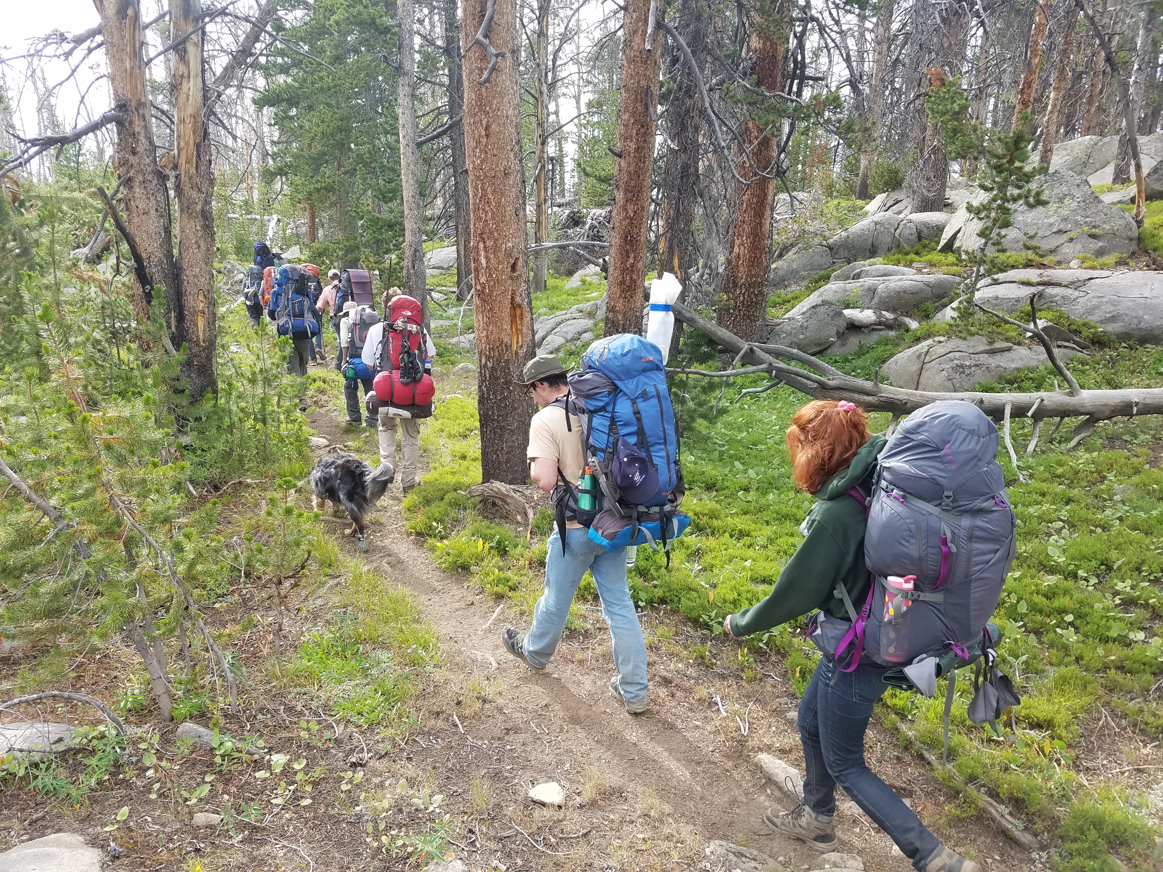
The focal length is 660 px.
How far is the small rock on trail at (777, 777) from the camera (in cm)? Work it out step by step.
Edges: (755, 756), (801, 800)
True span ≈ 36.5 cm
Span in the image = sqrt((801 - 755)^2 + (800 - 756)^2) = 64 px
Depth = focal length * true span / span in the image = 660 * 36.5 / 64 = 376.4 cm
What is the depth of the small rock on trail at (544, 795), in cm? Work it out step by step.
Edges: (528, 793), (564, 793)
True span ≈ 19.9 cm
Span in the image = 564 - 528 = 36 px
Depth = focal length * true span / span in the image = 660 * 19.9 / 36 = 364.8 cm
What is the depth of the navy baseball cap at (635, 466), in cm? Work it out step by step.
Edges: (617, 437), (648, 500)
True span ≈ 37.8 cm
Span in the image = sqrt((648 - 617)^2 + (500 - 437)^2) = 70 px
Depth = focal length * true span / span in the image = 660 * 37.8 / 70 = 356.4 cm
